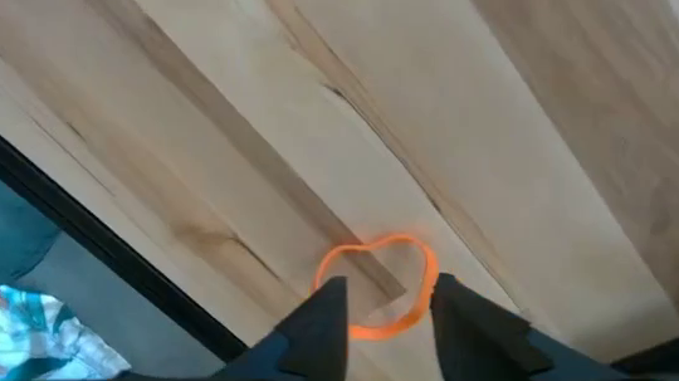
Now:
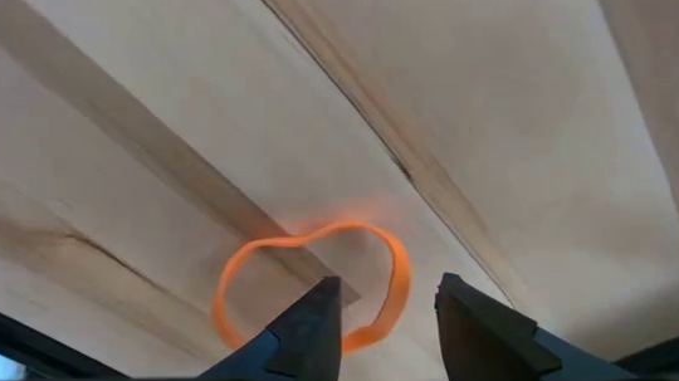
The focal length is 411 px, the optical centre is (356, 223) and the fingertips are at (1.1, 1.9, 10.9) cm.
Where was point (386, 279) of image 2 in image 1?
[423, 278]
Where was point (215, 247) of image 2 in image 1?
[315, 249]
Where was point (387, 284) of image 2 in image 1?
[423, 281]
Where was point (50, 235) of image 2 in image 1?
[220, 237]
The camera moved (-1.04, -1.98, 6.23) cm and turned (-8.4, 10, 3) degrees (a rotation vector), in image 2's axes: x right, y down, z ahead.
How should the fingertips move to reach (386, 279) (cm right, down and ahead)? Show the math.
Same point in image 1: (423, 278)
Lens distortion: small
Without the rotation = (423, 278) rotated by (8.4, -10, -3) degrees = (351, 215)
Parallax in y = 215 - 279 = -64 px
Pixels from centre = 215 - 223 = -8 px
Depth = (focal length × move down - pixels from centre × move ahead) / parallax = (411 × (-1.98) - (-8) × 6.23) / (-64) = (-813.78 - (-49.84)) / (-64) = -763.94 / (-64) = 11.9 cm
Right of the camera = (x - centre x) × depth / focal length = (386 - 356) × 11.9 / 411 = 0.9 cm
Down from the camera = (y - centre y) × depth / focal length = (279 - 223) × 11.9 / 411 = 1.6 cm
Offset = (right, down, depth) - fingertips = (0.9, 1.6, 11.9) - (1.1, 1.9, 10.9) = (-0.2, -0.3, 1.0) cm
Would the fingertips close on that exact spot? maybe
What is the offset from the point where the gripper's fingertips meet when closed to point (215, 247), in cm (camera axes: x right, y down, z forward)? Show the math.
Same point in image 1: (315, 249)
Lens distortion: small
Without the rotation = (315, 249) rotated by (8.4, -10, -3) degrees = (240, 192)
Parallax in y = 192 - 247 = -55 px
Pixels from centre = 192 - 223 = -31 px
Depth = (focal length × move down - pixels from centre × move ahead) / parallax = (411 × (-1.98) - (-31) × 6.23) / (-55) = (-813.78 - (-193.13)) / (-55) = -620.65 / (-55) = 11.3 cm
Right of the camera = (x - centre x) × depth / focal length = (215 - 356) × 11.3 / 411 = -3.9 cm
Down from the camera = (y - centre y) × depth / focal length = (247 - 223) × 11.3 / 411 = 0.7 cm
Offset = (right, down, depth) - fingertips = (-3.9, 0.7, 11.3) - (1.1, 1.9, 10.9) = (-5.0, -1.2, 0.4) cm
Would the fingertips close on that exact spot? maybe
